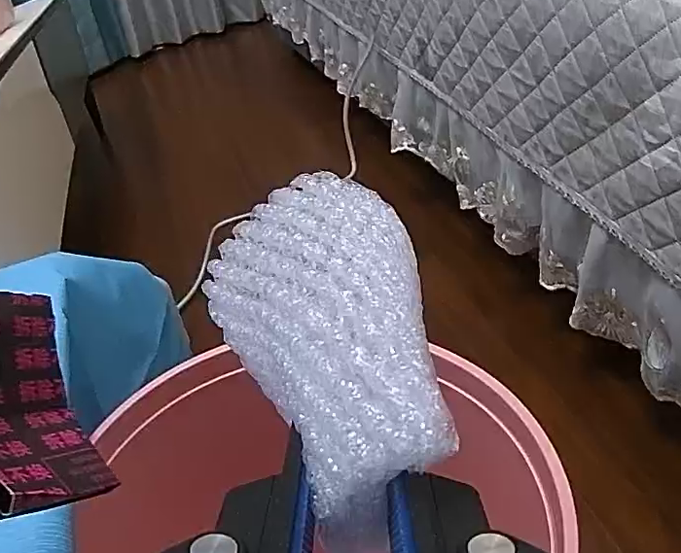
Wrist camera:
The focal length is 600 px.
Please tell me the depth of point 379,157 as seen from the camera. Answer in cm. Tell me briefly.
Looks like 106.5 cm.

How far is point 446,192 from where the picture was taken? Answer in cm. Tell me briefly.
Around 93.6 cm.

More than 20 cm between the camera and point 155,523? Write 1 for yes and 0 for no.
1

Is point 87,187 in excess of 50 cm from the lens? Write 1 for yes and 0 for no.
1

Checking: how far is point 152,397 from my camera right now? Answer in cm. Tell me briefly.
Estimated at 31.2 cm.

